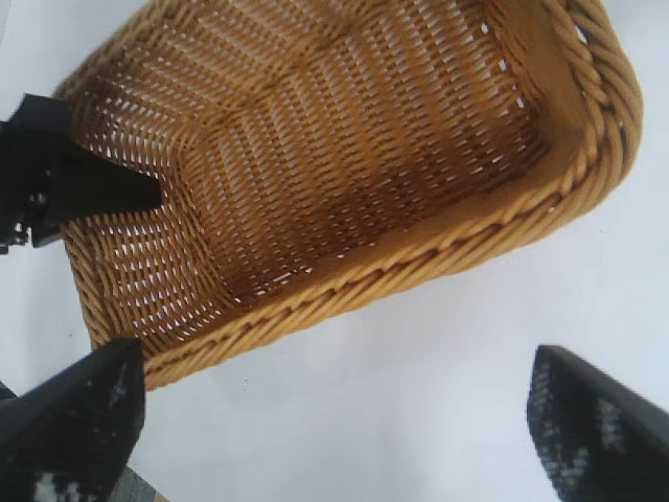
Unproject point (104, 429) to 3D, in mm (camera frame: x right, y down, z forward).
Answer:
(-44, 36, 102)

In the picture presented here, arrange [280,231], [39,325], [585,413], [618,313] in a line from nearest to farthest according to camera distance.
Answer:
[585,413] → [618,313] → [280,231] → [39,325]

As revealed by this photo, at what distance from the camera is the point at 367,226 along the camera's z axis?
1.041 feet

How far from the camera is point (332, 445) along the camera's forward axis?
0.348 m

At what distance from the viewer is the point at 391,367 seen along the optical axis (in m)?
0.330

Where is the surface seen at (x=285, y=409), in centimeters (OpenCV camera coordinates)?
(-3.6, 11.7, 36.8)

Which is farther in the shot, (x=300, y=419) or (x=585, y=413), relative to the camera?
(x=300, y=419)

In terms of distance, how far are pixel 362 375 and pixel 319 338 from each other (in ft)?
0.129

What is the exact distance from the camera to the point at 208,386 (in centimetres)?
41.5

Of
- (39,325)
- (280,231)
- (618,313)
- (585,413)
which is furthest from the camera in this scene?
(39,325)

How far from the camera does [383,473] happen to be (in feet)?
1.074

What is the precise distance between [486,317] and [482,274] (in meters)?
0.024

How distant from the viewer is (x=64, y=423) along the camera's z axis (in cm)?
8.8

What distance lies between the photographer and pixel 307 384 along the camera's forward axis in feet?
1.181

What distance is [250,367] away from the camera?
387 mm

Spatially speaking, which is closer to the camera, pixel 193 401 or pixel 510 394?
pixel 510 394

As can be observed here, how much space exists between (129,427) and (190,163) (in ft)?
0.918

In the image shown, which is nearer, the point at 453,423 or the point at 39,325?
the point at 453,423

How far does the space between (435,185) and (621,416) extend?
8.66 inches

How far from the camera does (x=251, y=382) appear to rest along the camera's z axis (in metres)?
0.385

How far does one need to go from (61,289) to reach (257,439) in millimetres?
258

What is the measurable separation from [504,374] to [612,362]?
0.054m

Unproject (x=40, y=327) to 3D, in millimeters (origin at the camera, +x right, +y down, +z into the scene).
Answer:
(-287, 87, 522)
